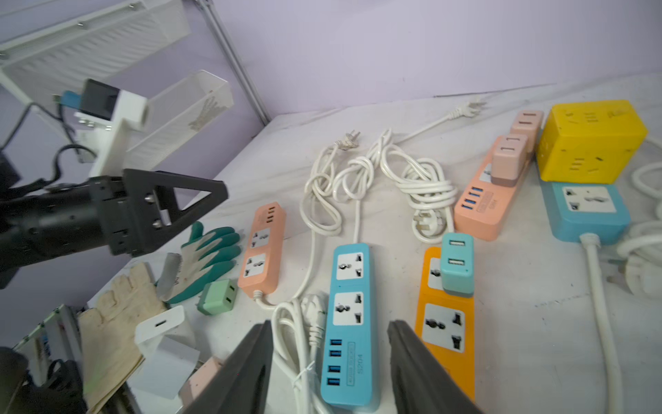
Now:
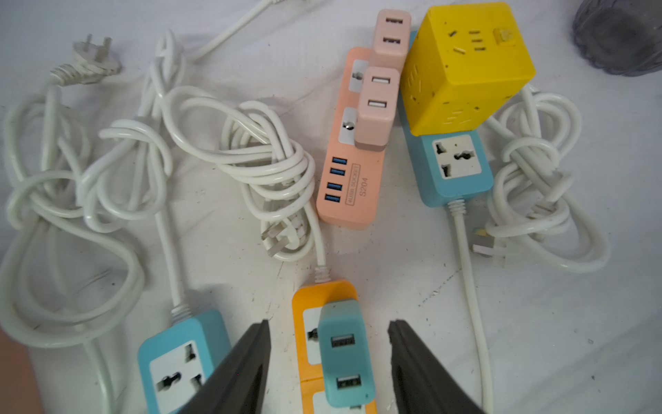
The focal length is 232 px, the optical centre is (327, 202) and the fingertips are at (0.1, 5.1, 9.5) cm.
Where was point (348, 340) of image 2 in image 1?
[460, 263]
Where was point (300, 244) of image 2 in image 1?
[436, 232]
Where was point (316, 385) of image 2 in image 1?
[430, 299]
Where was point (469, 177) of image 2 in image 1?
[600, 213]
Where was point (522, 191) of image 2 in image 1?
out of view
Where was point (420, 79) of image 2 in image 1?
[546, 142]
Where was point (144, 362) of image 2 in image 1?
[336, 254]
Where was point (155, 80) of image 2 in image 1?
[379, 144]
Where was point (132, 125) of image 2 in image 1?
[364, 158]
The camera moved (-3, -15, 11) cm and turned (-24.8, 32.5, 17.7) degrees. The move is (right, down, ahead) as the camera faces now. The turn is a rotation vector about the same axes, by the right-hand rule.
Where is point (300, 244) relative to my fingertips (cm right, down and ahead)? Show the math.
In image 1: (436, 232)
Lens distortion: small
With the camera's turn undone = (436, 232) rotated by (24.8, -32.5, -17.7) degrees = (287, 116)
Disparity in y = 116 − 244 = -128 px
Pixels from centre = 116 − 202 = -86 px
Depth = (focal length × move down − pixels from centre × move ahead) ÷ disparity = (232 × (-15) − (-86) × 11) ÷ (-128) = (-3480 − (-946)) ÷ (-128) = -2534 ÷ (-128) = 19.8 cm
Right of the camera ≈ -2.3 cm
Down from the camera ≈ 3.3 cm
From the fingertips = (right, down, depth) − fingertips = (-2.3, 3.3, 19.8) − (0.1, 5.1, 9.5) = (-2.4, -1.8, 10.3) cm
If I closed now, would that point be between the fingertips? no
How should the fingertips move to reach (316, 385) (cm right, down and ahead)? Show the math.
In image 1: (430, 299)
Lens distortion: small
With the camera's turn undone = (430, 299) rotated by (24.8, -32.5, -17.7) degrees = (297, 178)
Disparity in y = 178 − 385 = -207 px
Pixels from centre = 178 − 202 = -24 px
Depth = (focal length × move down − pixels from centre × move ahead) ÷ disparity = (232 × (-15) − (-24) × 11) ÷ (-207) = (-3480 − (-264)) ÷ (-207) = -3216 ÷ (-207) = 15.5 cm
Right of the camera ≈ -0.7 cm
Down from the camera ≈ 11.4 cm
From the fingertips = (right, down, depth) − fingertips = (-0.7, 11.4, 15.5) − (0.1, 5.1, 9.5) = (-0.8, 6.3, 6.0) cm
If I closed now, would that point be between the fingertips? no
